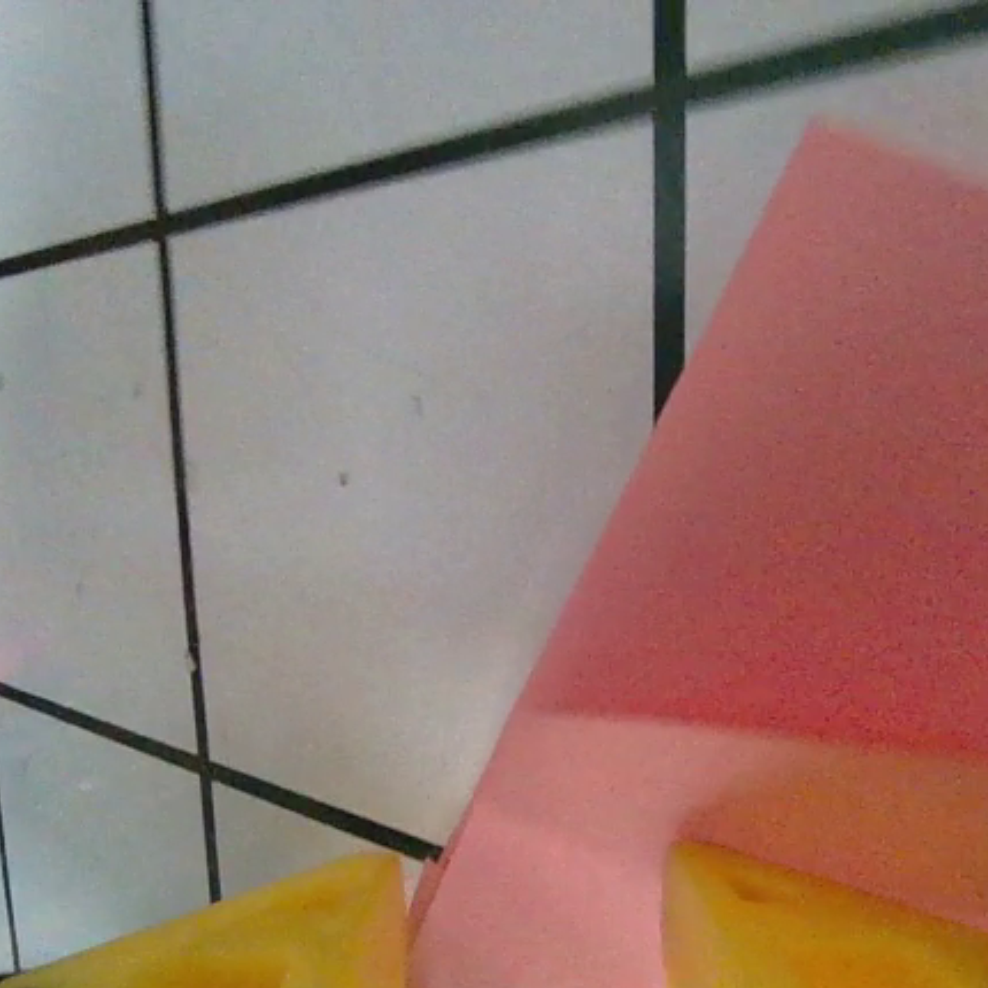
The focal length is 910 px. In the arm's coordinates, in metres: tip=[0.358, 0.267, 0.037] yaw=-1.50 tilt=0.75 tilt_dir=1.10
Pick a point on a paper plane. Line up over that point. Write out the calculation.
Paper plane: pixel (878, 577)
Where the gripper would land: (633, 832)
Error right in the picture: about 0.028 m
Error up in the picture: about 0.032 m
Picture right, in the arm's axes = (cos(yaw), sin(yaw)) = (cos(-1.50), sin(-1.50)) = (0.071, -0.997)
Picture up, in the arm's axes = (-sin(yaw), cos(yaw)) = (0.997, 0.071)
Move = error right * picture right + error up * picture up = 0.028 * (0.071, -0.997) + 0.032 * (0.997, 0.071) = (0.034, -0.026) m
Target = tip + move = (0.358, 0.267) + (0.034, -0.026) = (0.392, 0.241) m
Length of the move = sqrt(0.034^2 + (-0.026)^2) = 0.043 m
Already lined up (within 0.02 m)? 0.043 >= 0.02, so no
